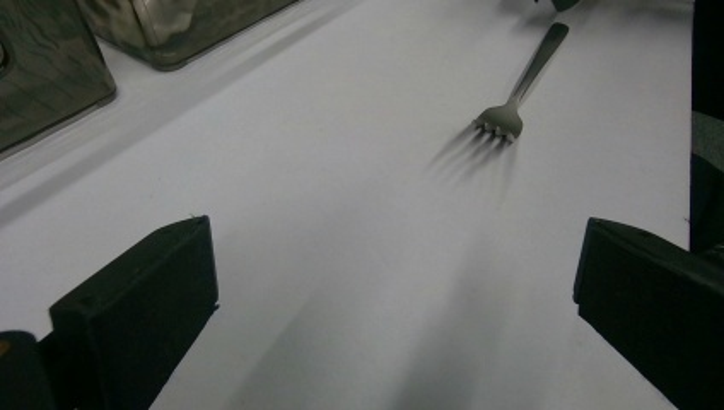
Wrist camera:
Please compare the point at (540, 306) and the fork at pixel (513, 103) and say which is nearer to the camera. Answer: That's the point at (540, 306).
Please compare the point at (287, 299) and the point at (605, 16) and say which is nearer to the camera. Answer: That's the point at (287, 299).
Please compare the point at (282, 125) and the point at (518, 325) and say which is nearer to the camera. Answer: That's the point at (518, 325).
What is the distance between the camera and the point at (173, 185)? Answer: Roughly 15.6 centimetres from the viewpoint.
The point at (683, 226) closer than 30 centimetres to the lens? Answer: Yes
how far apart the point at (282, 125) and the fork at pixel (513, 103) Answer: Somewhere around 13.3 centimetres.
